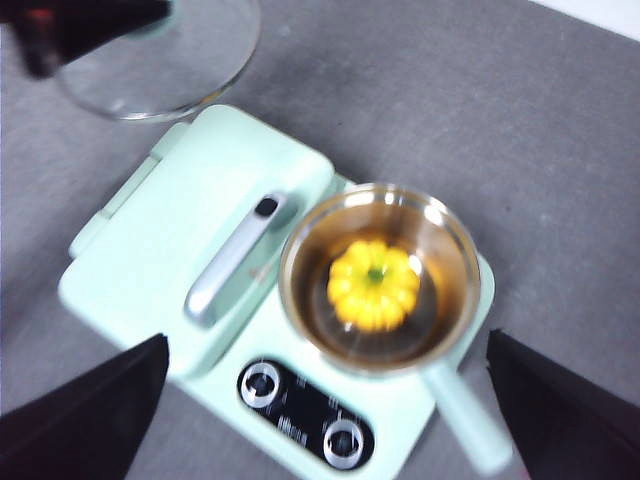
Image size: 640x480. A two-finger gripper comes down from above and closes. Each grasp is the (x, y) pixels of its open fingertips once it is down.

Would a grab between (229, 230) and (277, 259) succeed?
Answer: Yes

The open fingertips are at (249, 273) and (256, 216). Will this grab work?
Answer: No

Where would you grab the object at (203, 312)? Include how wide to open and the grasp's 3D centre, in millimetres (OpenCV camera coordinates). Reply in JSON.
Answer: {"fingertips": [[218, 244], [261, 278]], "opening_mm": 52, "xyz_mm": [-77, 19, 389]}

